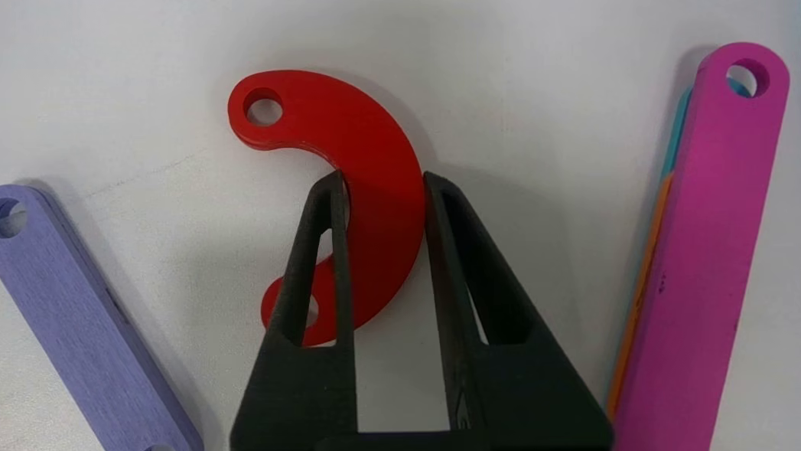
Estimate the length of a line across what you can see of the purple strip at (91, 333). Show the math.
Physical size ≈ 2.0 cm
Edges: (49, 359), (124, 314)
Size in pixels = √((124 − 49)² + (359 − 314)²) = 87 px
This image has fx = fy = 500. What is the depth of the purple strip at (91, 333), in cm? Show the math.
Depth = focal length × physical size ÷ size in pixels = 500 × 2.0 ÷ 87 = 11.5 cm
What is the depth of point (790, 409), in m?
0.12
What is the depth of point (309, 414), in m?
0.07
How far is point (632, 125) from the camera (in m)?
0.13
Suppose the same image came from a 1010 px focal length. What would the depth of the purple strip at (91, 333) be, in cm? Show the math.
Depth = focal length × physical size ÷ size in pixels = 1010 × 2.0 ÷ 87 = 23.2 cm
